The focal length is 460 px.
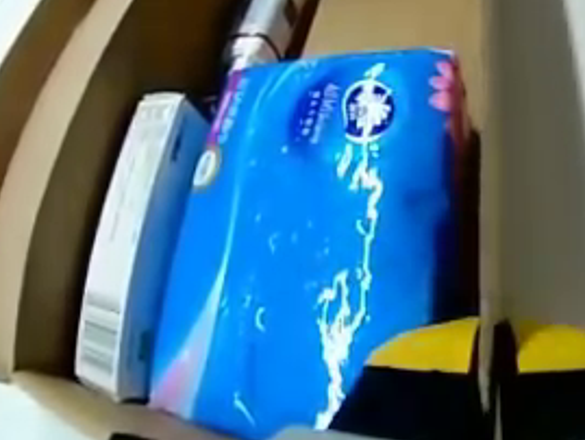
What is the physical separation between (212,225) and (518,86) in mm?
143

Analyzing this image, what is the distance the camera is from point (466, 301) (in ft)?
0.40

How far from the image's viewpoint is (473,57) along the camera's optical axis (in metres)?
0.19

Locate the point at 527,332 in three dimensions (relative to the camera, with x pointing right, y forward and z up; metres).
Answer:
(0.049, 0.089, -0.026)

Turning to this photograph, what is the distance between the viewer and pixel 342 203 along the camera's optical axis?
13.1 centimetres

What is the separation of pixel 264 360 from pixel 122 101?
123 millimetres

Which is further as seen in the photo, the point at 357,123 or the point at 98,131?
the point at 98,131

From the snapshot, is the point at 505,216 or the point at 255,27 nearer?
the point at 505,216

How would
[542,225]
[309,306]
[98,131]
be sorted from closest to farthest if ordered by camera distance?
1. [309,306]
2. [542,225]
3. [98,131]

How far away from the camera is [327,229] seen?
0.13m

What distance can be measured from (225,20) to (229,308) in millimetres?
167

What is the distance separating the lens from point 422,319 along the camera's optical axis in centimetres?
11.4

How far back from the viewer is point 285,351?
0.12 meters

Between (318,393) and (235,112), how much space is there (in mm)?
100

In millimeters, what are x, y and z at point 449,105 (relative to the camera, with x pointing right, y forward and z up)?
(48, 133, 35)

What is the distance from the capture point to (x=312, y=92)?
15.0 cm

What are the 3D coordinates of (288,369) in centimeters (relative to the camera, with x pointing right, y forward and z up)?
(-0.4, 12.2, -4.0)

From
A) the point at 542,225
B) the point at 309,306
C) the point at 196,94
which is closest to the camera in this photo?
the point at 309,306

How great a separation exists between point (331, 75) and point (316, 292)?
0.07 metres

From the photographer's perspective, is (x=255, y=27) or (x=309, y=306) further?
(x=255, y=27)

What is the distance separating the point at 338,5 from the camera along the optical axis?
0.25m

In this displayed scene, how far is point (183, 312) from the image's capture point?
5.81 inches

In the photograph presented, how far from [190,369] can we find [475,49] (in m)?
0.18
